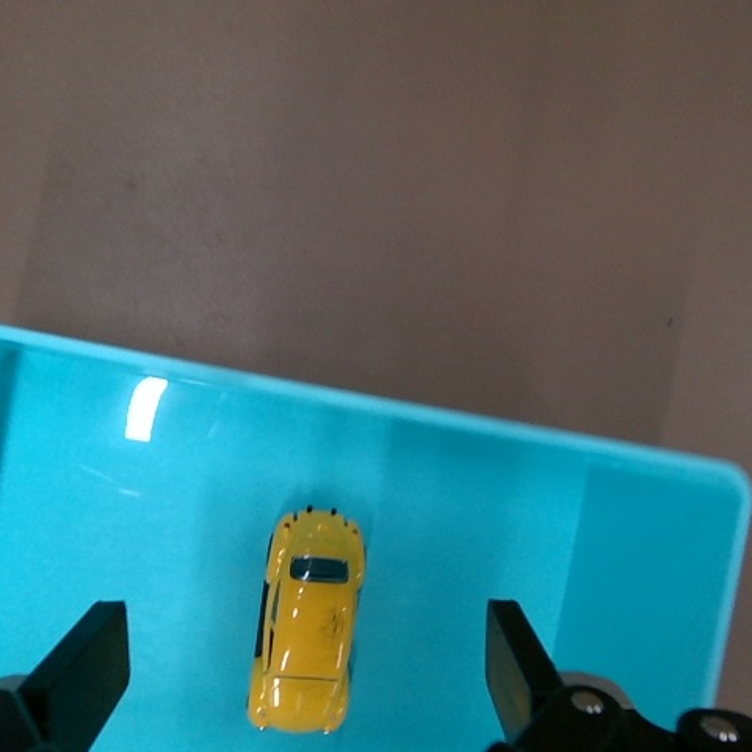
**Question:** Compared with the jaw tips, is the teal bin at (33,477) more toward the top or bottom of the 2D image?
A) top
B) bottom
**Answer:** A)

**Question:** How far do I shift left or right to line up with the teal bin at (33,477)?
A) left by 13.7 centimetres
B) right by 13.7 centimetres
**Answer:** A)

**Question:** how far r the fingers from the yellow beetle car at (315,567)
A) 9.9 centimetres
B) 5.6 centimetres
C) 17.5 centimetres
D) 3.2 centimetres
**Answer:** A)

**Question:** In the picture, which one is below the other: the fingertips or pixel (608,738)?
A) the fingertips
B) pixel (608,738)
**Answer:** B)

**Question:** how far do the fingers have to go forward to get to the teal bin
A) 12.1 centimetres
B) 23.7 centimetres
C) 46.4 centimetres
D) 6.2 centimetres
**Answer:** A)

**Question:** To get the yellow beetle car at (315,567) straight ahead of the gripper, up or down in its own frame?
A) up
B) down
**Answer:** B)

